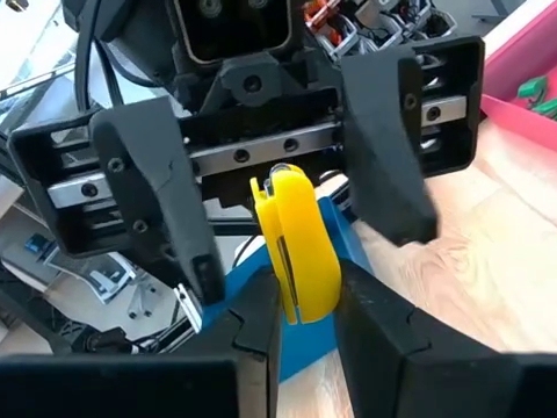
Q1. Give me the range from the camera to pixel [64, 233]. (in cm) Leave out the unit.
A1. 14.9

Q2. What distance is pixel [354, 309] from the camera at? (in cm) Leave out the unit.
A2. 8.0

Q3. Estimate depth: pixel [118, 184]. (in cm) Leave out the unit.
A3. 13.4

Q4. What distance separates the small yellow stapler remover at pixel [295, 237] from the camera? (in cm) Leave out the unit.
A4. 8.8

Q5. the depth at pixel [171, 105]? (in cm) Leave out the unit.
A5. 12.7

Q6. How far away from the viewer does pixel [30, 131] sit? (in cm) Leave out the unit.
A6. 13.3

